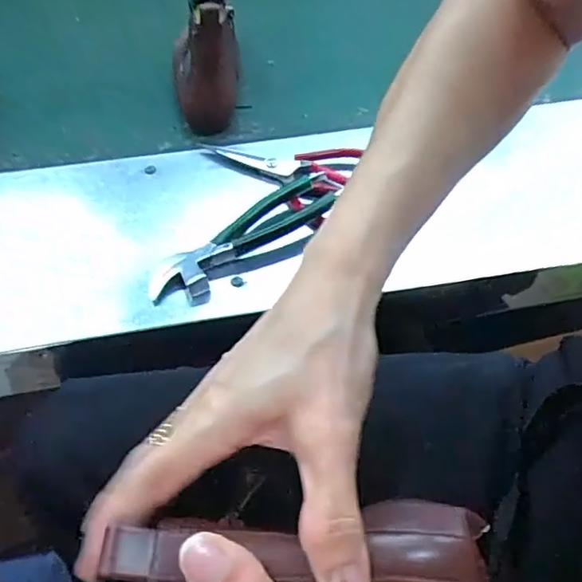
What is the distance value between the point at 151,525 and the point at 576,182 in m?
0.671

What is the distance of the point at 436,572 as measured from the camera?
20.8 centimetres

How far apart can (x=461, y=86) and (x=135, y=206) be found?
39.2 centimetres

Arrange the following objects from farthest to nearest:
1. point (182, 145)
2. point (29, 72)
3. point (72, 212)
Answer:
point (29, 72) > point (182, 145) > point (72, 212)

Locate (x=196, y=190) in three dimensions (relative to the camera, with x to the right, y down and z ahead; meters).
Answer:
(-0.097, -0.103, 0.569)

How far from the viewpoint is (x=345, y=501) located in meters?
0.199

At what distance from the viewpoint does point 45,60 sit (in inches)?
29.32

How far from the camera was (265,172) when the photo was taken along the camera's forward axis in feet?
1.824

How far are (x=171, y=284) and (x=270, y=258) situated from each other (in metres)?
0.089

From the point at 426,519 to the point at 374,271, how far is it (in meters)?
0.104

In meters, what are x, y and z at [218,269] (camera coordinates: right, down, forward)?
(-0.062, -0.018, 0.477)

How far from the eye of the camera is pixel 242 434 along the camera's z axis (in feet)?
0.714

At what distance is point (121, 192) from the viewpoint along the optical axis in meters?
0.567

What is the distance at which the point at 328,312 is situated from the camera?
21.9 cm

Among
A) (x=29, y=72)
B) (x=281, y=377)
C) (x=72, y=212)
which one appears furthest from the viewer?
(x=29, y=72)

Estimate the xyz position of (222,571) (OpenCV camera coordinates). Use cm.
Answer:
(-2.4, 10.0, 19.8)

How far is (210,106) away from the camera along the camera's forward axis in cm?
69.9

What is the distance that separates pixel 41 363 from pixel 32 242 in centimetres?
20.8

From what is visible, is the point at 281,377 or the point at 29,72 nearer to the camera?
the point at 281,377

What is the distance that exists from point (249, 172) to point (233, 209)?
4.4cm

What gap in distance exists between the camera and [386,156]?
0.823 feet

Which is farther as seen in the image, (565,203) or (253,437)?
(565,203)

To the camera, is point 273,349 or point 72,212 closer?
point 273,349
